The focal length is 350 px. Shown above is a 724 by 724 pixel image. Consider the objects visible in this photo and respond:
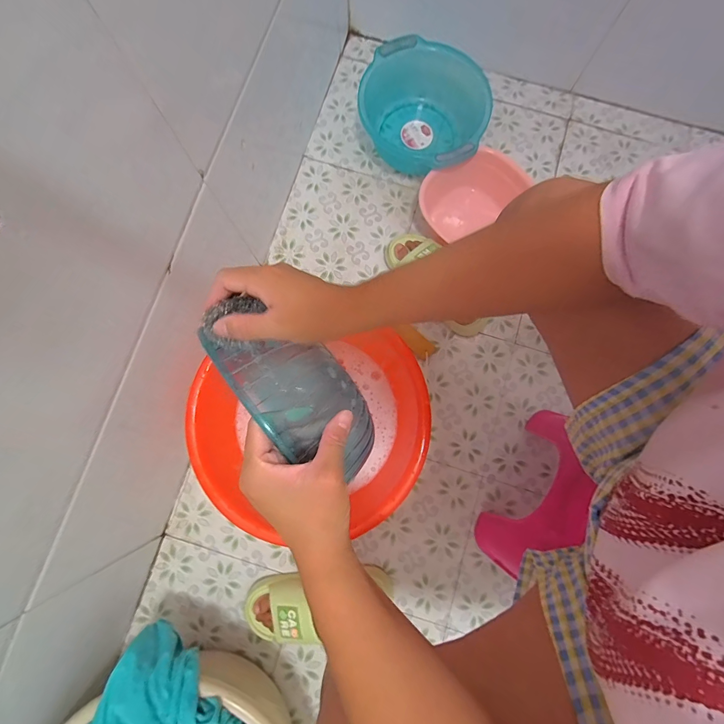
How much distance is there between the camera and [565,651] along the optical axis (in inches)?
12.24

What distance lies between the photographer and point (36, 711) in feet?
1.80

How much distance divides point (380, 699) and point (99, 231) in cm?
46.5

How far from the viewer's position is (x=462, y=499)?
28.74 inches

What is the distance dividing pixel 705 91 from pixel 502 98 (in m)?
0.49

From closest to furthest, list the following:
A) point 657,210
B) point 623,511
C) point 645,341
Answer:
point 657,210, point 623,511, point 645,341

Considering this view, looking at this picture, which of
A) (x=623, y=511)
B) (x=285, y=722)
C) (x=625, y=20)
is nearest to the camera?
(x=623, y=511)

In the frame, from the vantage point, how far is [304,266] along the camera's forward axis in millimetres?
824

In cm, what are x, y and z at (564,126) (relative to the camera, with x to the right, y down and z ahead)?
(53.0, -61.5, 90.3)

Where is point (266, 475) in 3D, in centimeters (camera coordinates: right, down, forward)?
(-6.6, 7.8, 23.9)

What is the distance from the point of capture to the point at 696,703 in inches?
5.82

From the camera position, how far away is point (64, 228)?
1.085 feet

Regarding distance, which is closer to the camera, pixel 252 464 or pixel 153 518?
pixel 252 464

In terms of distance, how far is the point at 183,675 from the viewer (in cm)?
51.4

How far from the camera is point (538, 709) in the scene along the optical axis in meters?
0.28

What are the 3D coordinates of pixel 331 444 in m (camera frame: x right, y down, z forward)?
(-0.023, 0.062, 0.259)

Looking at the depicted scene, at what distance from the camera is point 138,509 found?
64.2 centimetres

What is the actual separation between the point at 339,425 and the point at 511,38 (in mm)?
1198

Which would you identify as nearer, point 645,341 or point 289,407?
point 289,407

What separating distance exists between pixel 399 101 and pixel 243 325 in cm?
93.2

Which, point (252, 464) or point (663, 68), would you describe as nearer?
point (252, 464)

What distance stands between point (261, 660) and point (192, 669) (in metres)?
0.21

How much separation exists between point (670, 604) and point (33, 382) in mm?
640
